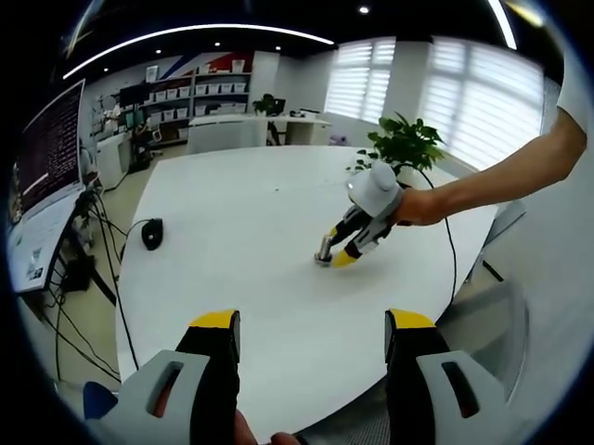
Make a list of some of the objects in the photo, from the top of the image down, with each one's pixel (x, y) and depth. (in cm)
white window blind: [358, 83], 281.4 cm
white storage bin: [239, 87], 345.2 cm
white storage bin: [225, 88], 330.0 cm
white storage bin: [213, 88], 314.4 cm
white storage bin: [200, 90], 300.4 cm
white storage bin: [184, 92], 281.9 cm
white storage bin: [183, 112], 306.4 cm
white storage bin: [168, 115], 288.9 cm
white storage bin: [155, 119], 274.8 cm
white desk: [210, 133], 91.5 cm
green potted plant: [403, 143], 82.0 cm
white desk: [244, 228], 46.2 cm
black computer mouse: [152, 232], 35.2 cm

